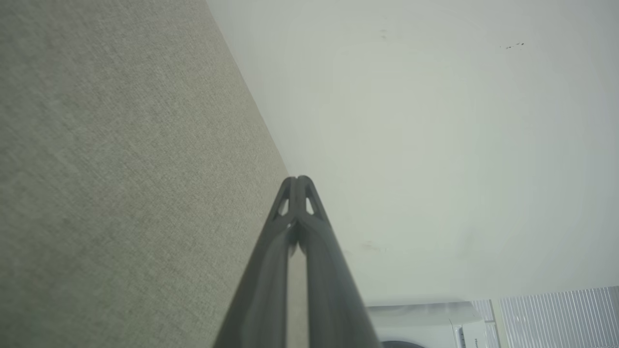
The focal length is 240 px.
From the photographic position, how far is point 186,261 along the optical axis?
0.605 ft

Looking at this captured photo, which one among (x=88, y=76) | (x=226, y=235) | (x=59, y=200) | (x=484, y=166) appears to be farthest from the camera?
(x=484, y=166)

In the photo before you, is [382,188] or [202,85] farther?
[382,188]

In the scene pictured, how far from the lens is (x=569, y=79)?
1.710ft

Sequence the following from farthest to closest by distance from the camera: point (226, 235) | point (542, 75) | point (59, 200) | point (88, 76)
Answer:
point (542, 75)
point (226, 235)
point (88, 76)
point (59, 200)

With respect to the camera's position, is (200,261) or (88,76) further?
(200,261)

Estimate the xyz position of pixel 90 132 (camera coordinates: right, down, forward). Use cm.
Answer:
(-12.9, -2.0, 13.7)

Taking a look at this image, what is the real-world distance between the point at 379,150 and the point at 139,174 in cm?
59.3

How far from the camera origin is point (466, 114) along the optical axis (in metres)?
0.59

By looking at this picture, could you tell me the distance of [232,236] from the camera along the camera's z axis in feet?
0.80

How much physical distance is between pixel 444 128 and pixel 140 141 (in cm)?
65.3

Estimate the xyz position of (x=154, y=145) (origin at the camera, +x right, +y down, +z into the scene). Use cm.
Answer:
(-11.7, -1.5, 17.9)

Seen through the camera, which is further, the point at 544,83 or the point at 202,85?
the point at 544,83

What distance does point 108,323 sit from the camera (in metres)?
0.13

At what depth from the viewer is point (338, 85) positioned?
56.3 cm

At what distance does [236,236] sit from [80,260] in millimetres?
140

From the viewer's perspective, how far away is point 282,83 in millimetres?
567

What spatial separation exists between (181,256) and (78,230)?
0.240 ft

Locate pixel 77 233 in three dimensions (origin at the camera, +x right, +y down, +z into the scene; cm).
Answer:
(-12.3, 3.7, 12.1)

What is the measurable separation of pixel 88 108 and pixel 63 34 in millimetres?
46

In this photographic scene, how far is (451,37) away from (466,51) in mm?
49

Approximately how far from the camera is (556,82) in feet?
1.73

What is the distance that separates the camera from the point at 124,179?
152mm
